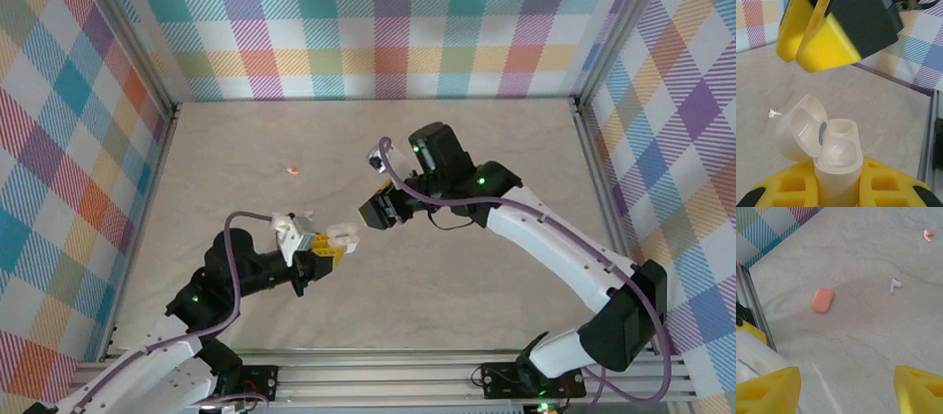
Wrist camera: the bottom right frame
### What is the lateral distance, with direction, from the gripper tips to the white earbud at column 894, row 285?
Right 10.8 centimeters

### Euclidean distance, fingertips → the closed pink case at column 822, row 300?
32.2 centimeters

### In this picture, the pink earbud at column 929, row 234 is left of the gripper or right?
Right

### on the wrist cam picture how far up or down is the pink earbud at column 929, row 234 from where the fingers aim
Up 6.0 centimeters

